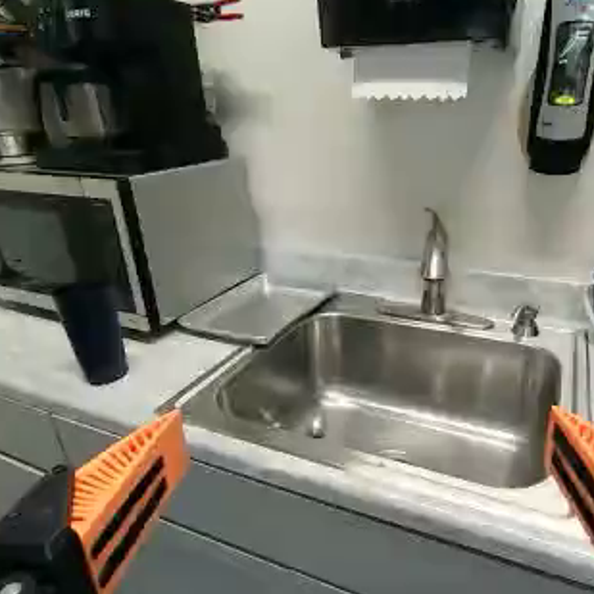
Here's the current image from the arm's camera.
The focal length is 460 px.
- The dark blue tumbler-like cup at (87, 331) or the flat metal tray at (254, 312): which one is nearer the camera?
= dark blue tumbler-like cup
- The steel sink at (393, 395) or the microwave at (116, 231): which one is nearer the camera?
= microwave
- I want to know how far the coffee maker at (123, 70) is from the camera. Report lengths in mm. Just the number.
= 808
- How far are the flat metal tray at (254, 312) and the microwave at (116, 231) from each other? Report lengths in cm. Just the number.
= 30.4
